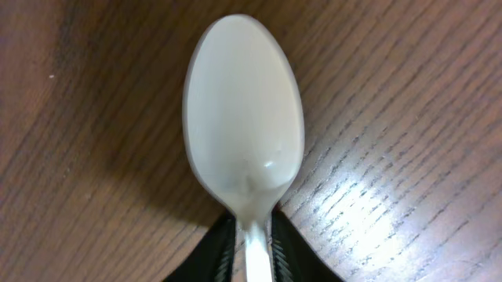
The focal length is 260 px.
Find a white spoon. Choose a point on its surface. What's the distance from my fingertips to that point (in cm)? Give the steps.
Where the fingertips would meet: at (248, 233), depth ≈ 9.5 cm
White spoon: at (243, 116), depth ≈ 8.0 cm
Forward = object depth - fingertip depth = 8.0 - 9.5 = -1.5 cm
Right of the fingertips ≈ -0.1 cm
Down from the fingertips ≈ -4.2 cm
Distance = √(forward² + right² + down²) = √((-1.5)² + (-0.1)² + (-4.2)²) = 4.5 cm
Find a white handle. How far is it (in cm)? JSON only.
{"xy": [259, 270], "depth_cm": 9.9}
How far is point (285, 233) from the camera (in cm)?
7.4
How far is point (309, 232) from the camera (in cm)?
9.6
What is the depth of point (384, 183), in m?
0.089
